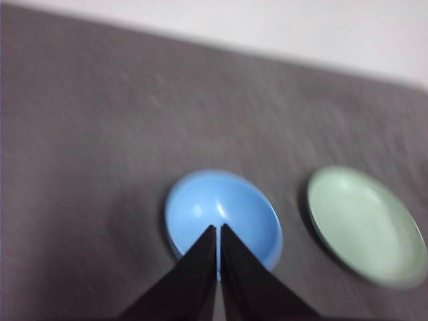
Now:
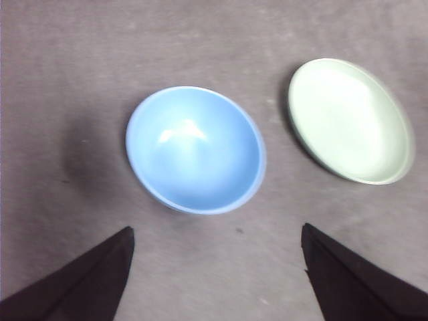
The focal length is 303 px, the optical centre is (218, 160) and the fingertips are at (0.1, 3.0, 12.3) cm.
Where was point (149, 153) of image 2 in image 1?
[183, 225]
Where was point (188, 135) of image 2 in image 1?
[218, 217]
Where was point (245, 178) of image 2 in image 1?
[262, 257]
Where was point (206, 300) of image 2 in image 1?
out of view
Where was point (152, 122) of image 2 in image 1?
[189, 200]
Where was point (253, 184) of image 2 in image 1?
[269, 261]
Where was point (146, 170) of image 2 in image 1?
[179, 238]
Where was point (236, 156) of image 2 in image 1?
[257, 238]
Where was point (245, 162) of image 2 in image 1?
[264, 244]
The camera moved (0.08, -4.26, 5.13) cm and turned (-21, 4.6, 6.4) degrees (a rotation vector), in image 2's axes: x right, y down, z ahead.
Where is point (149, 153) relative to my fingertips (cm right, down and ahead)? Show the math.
In image 1: (183, 225)
Lens distortion: small
Corrected for the turn = (183, 225) rotated by (21, -4.6, -6.4) degrees = (160, 118)
Parallax in y = 118 - 153 = -35 px
Pixels from centre = 118 - 160 = -42 px
Depth = (focal length * move down - pixels from centre * move ahead) / parallax = (303 * (-4.26) - (-42) * 5.13) / (-35) = (-1290.78 - (-215.46)) / (-35) = -1075.32 / (-35) = 30.7 cm
Right of the camera = (x - centre x) * depth / focal length = (149 - 218) * 30.7 / 303 = -7.0 cm
Down from the camera = (y - centre y) * depth / focal length = (153 - 160) * 30.7 / 303 = -0.7 cm
Offset = (right, down, depth) - fingertips = (-7.0, -0.7, 30.7) - (0.1, 3.0, 12.3) = (-7.1, -3.7, 18.4) cm
Between the fingers? no
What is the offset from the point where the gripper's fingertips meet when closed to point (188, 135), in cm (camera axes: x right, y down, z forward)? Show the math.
In image 1: (218, 217)
Lens distortion: small
Corrected for the turn = (218, 217) rotated by (21, -4.6, -6.4) degrees = (194, 106)
Parallax in y = 106 - 135 = -29 px
Pixels from centre = 106 - 160 = -54 px
Depth = (focal length * move down - pixels from centre * move ahead) / parallax = (303 * (-4.26) - (-54) * 5.13) / (-29) = (-1290.78 - (-277.02)) / (-29) = -1013.76 / (-29) = 35.0 cm
Right of the camera = (x - centre x) * depth / focal length = (188 - 218) * 35.0 / 303 = -3.5 cm
Down from the camera = (y - centre y) * depth / focal length = (135 - 160) * 35.0 / 303 = -2.9 cm
Offset = (right, down, depth) - fingertips = (-3.5, -2.9, 35.0) - (0.1, 3.0, 12.3) = (-3.6, -5.9, 22.7) cm
Between the fingers? no
